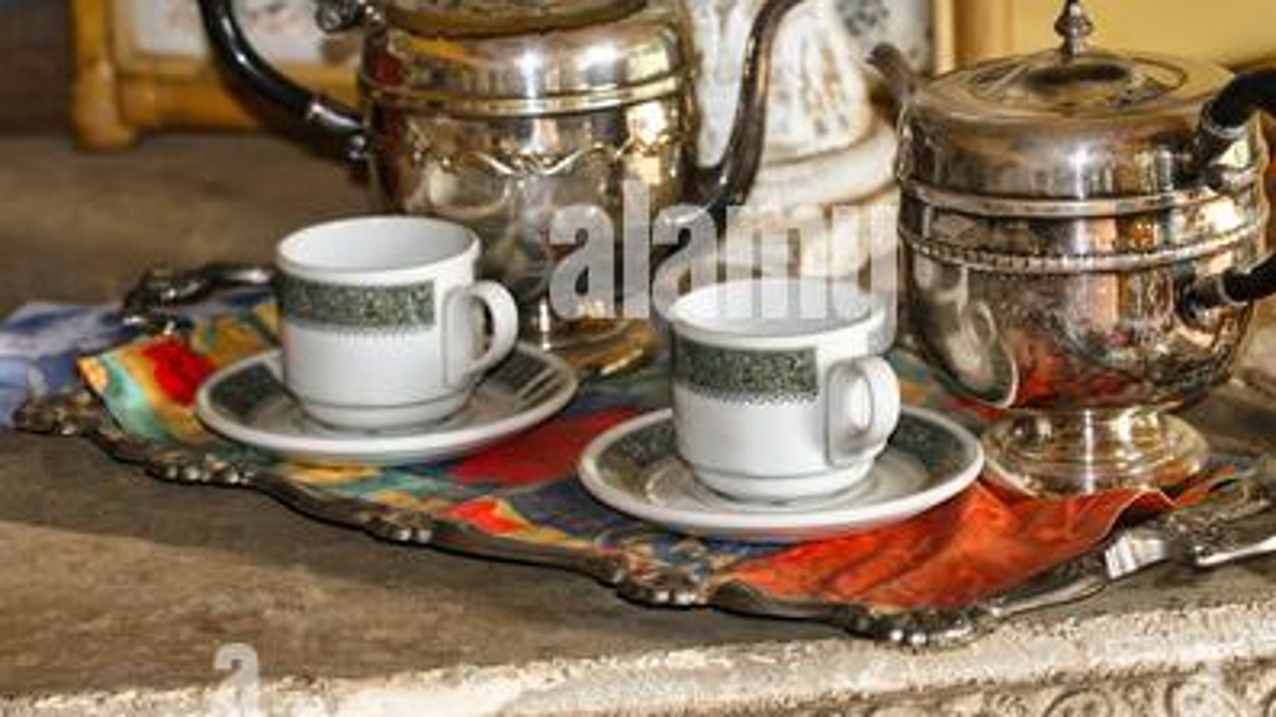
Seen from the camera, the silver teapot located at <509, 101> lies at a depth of 1.61 m.
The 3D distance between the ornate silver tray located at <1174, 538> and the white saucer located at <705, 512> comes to 0.17 m.
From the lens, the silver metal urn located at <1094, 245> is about 1.46 m away.
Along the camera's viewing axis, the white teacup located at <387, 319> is 1.55 m out.
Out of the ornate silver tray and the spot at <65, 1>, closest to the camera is the ornate silver tray.
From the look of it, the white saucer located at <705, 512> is 1.47 m from the camera.
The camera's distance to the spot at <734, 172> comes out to 1.69 m.
